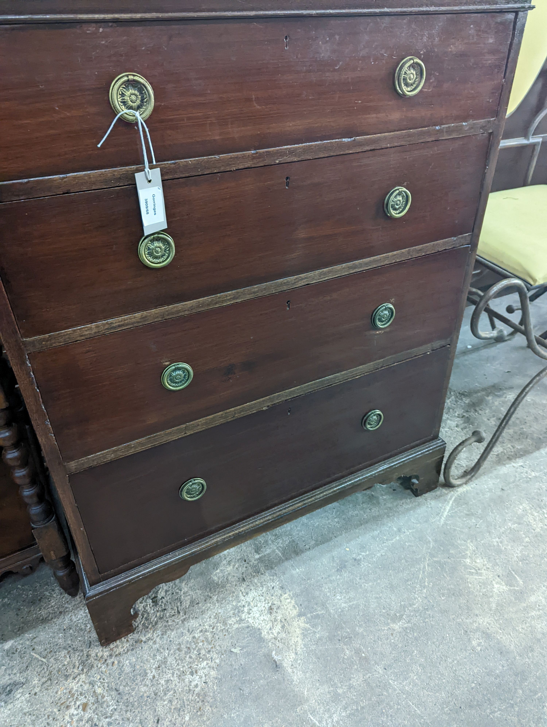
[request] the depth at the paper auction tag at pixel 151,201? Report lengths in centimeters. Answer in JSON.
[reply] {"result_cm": 83.2}
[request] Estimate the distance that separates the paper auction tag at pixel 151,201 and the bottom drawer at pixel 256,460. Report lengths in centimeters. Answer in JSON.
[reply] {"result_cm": 51.1}
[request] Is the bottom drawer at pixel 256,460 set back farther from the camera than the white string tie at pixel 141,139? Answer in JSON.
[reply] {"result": true}
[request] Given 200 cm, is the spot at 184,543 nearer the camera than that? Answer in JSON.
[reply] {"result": true}
